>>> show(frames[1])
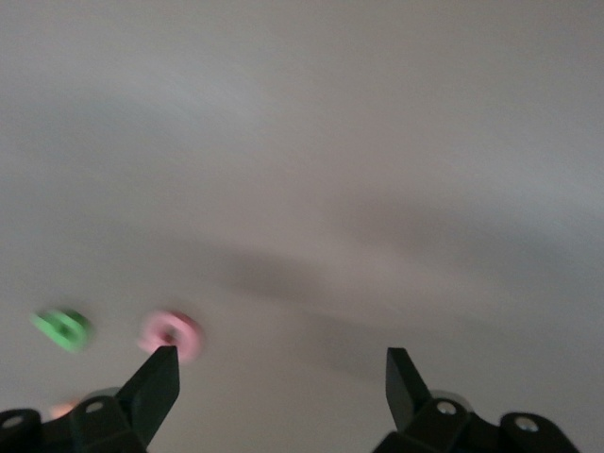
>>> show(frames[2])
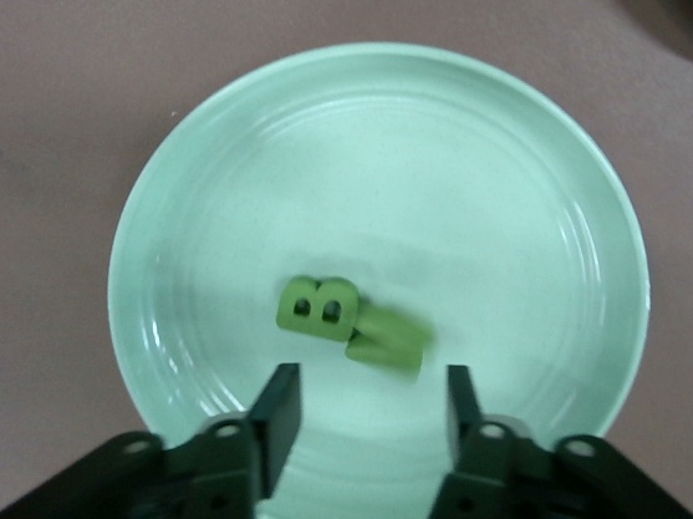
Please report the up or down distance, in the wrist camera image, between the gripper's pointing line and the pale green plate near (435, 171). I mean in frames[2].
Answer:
up by 3.2 inches
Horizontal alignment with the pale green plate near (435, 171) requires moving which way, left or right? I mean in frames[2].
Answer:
right
